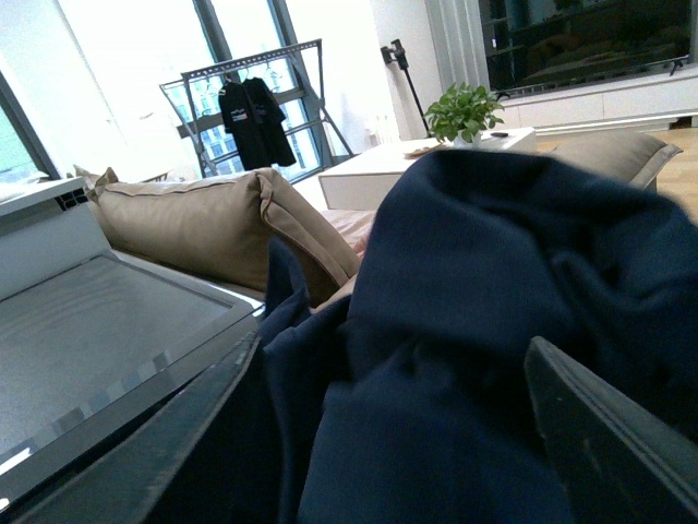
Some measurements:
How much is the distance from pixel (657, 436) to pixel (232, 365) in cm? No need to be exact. 7
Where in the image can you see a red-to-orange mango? red-to-orange mango not found
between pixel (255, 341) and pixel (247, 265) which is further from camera pixel (247, 265)
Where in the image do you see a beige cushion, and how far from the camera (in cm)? (208, 224), 74 centimetres
